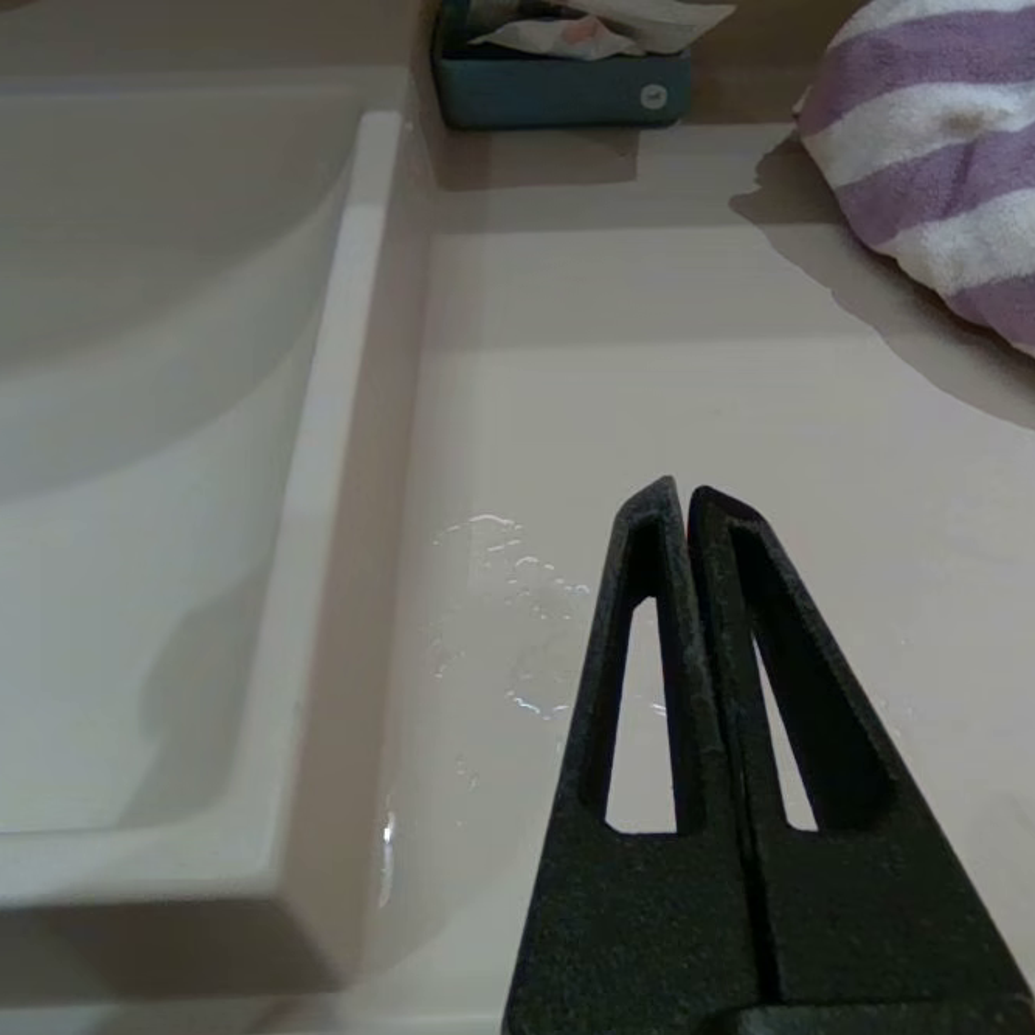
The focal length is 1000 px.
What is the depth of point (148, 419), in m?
0.39
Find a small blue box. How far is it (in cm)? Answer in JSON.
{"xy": [501, 87], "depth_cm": 42.9}
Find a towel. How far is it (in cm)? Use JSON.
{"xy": [1020, 129], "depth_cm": 32.8}
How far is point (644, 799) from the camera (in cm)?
24.4
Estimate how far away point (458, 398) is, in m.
0.36
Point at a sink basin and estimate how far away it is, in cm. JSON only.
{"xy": [13, 320], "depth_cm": 41.3}
